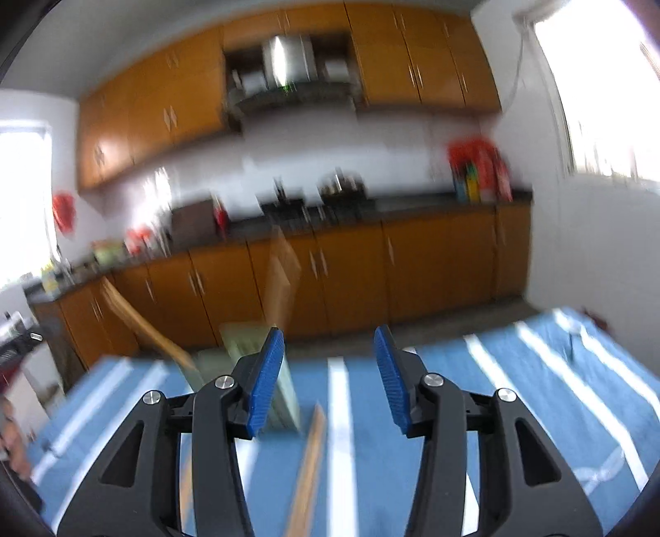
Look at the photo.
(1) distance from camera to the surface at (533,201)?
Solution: Approximately 129.9 cm.
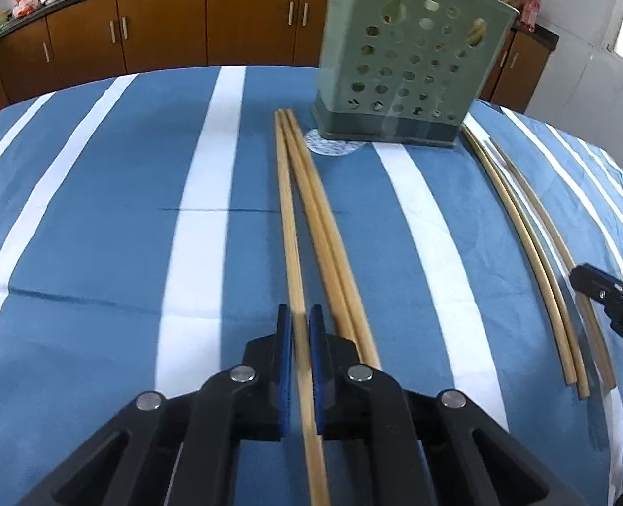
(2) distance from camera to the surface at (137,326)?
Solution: Approximately 11.3 cm.
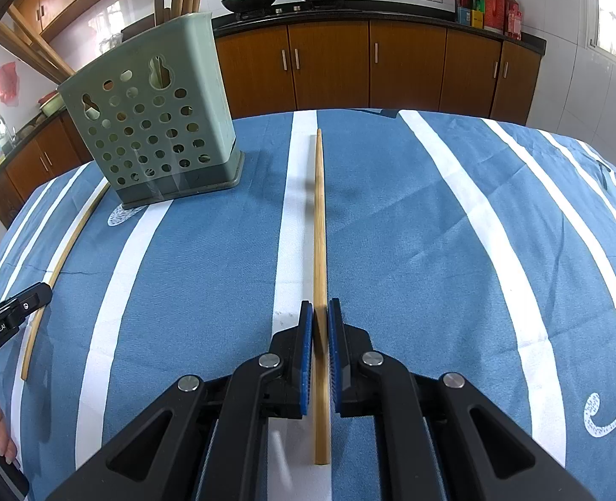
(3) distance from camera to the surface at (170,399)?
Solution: Approximately 5.5 cm.
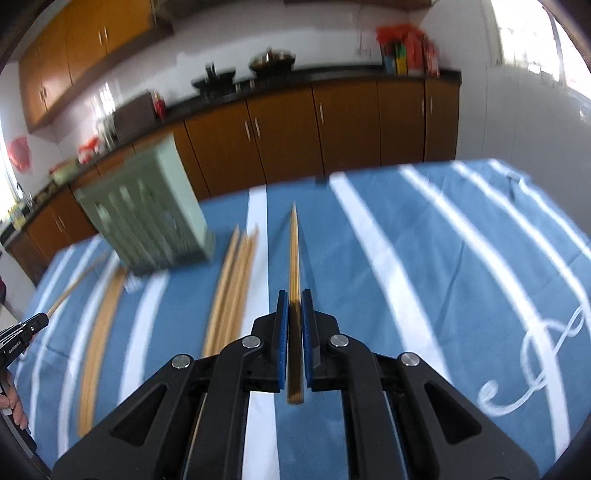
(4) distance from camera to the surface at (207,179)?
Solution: Approximately 129.6 cm.
